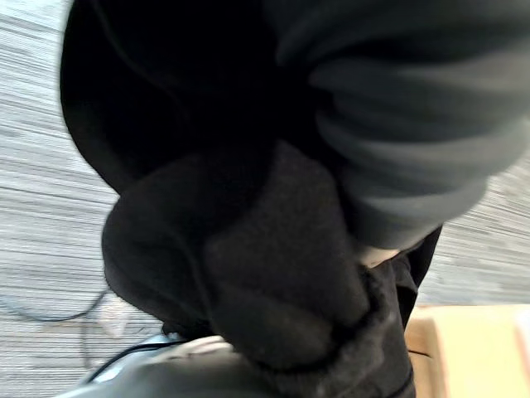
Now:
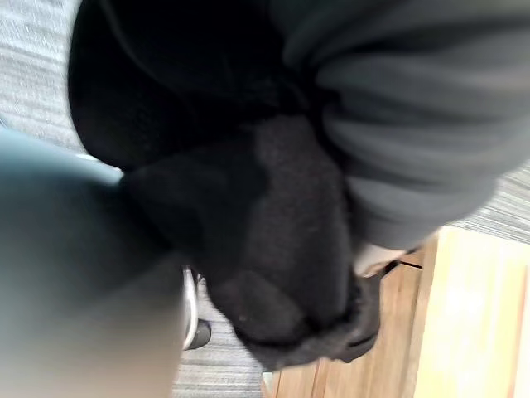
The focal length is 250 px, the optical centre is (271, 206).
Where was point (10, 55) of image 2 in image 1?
out of view
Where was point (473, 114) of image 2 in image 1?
on the gripper
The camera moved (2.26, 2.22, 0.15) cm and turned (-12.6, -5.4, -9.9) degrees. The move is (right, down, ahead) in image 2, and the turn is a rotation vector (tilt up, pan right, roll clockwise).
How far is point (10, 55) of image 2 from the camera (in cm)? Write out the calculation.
Same point in image 1: out of view, so can't triangulate
Estimated depth ≈ 50.3 cm
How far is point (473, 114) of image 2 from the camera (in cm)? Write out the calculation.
Same point in image 1: it moves with the camera, so can't triangulate
Estimated depth ≈ 4.9 cm
